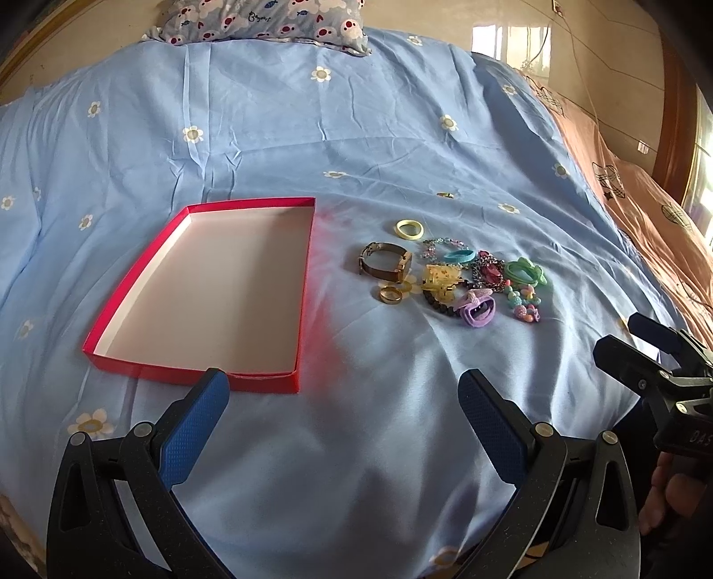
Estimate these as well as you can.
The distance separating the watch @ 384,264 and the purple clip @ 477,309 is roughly 11.5 cm.
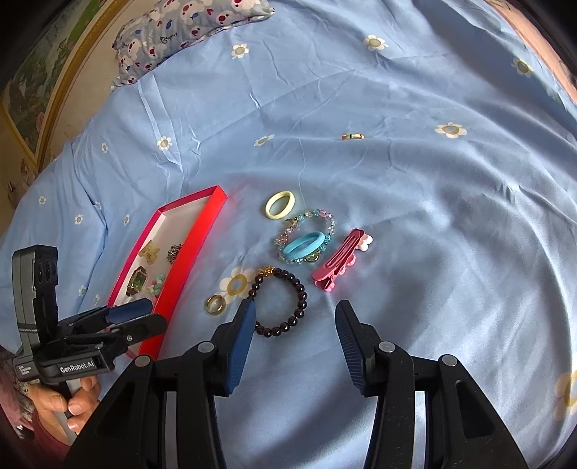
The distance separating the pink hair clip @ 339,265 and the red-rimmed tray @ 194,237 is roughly 21.0 cm.
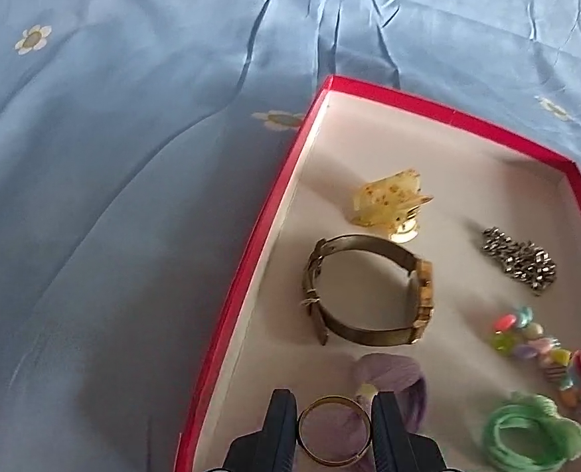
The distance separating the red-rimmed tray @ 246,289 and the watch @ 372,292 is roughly 6.3 cm.
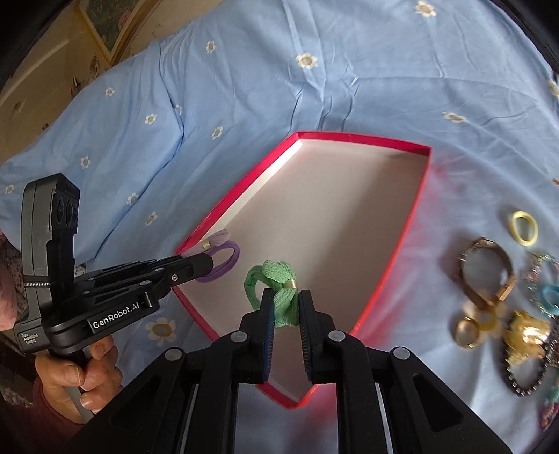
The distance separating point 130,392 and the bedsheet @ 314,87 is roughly 51.8 cm.
